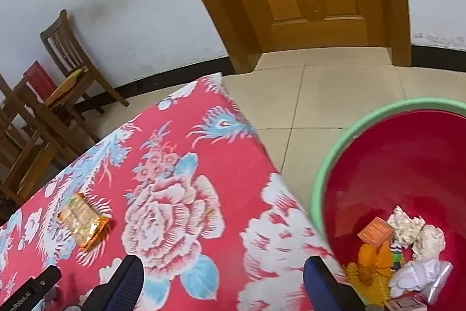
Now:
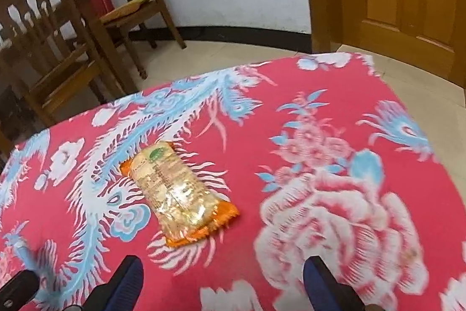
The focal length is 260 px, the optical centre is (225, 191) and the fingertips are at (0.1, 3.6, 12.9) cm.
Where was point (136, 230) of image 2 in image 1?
[71, 250]
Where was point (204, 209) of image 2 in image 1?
[94, 225]
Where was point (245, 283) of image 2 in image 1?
[118, 259]
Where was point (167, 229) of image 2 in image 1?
[79, 242]
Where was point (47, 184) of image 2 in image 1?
[25, 244]
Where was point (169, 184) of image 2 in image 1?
[77, 216]
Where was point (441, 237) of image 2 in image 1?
[241, 191]
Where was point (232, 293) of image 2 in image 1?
[112, 266]
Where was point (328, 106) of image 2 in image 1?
[170, 133]
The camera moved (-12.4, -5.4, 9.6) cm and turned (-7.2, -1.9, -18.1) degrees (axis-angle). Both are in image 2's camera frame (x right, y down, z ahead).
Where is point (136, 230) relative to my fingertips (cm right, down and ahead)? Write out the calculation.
Match in image 1: (71, 250)
Lens distortion: noticeable, but triangulation still works here
With the camera's turn undone = (71, 250) rotated by (7.2, 1.9, 18.1) degrees = (78, 169)
Disparity in y = 169 − 230 = -61 px
Pixels from centre = 169 − 191 = -22 px
Depth = (focal length × move down − pixels from centre × move ahead) / disparity = (260 × (-5.4) − (-22) × 9.6) / (-61) = (-1404 − (-211.2)) / (-61) = -1192.8 / (-61) = 19.6 cm
Right of the camera ≈ -7.0 cm
Down from the camera ≈ 3.1 cm
From the fingertips = (right, down, depth) − fingertips = (-7.0, 3.1, 19.6) − (0.1, 3.6, 12.9) = (-7.1, -0.5, 6.7) cm
Would the fingertips close on that exact spot? no
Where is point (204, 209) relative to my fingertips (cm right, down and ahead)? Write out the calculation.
Match in image 1: (94, 225)
Lens distortion: too large to triangulate
Estimated depth ≈ 17.0 cm
Right of the camera = (x − centre x) × depth / focal length = (204 − 225) × 17.0 / 260 = -1.4 cm
Down from the camera = (y − centre y) × depth / focal length = (209 − 191) × 17.0 / 260 = 1.2 cm
From the fingertips = (right, down, depth) − fingertips = (-1.4, 1.2, 17.0) − (0.1, 3.6, 12.9) = (-1.5, -2.4, 4.1) cm
Would the fingertips close on that exact spot? no
